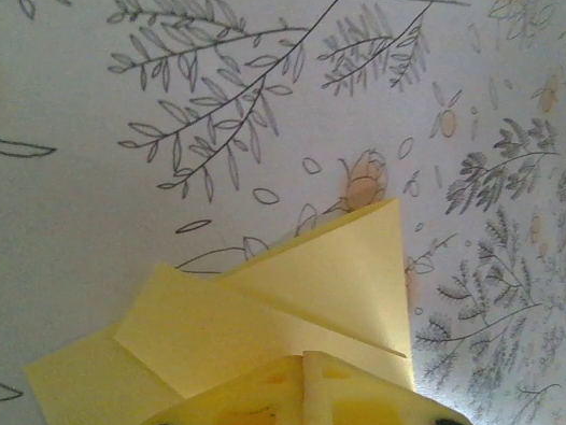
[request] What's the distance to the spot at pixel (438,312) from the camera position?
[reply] 15.2 centimeters.
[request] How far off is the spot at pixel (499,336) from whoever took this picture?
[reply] 19.1 centimeters.
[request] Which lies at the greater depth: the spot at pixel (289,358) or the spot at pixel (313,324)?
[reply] The spot at pixel (313,324).
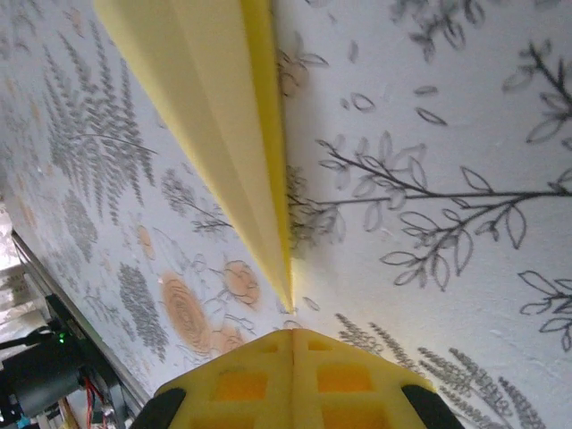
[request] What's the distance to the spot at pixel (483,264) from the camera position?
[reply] 6.2 centimeters.
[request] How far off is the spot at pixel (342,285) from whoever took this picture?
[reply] 8.8 centimeters.
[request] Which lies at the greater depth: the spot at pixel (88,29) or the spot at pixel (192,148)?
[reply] The spot at pixel (88,29).
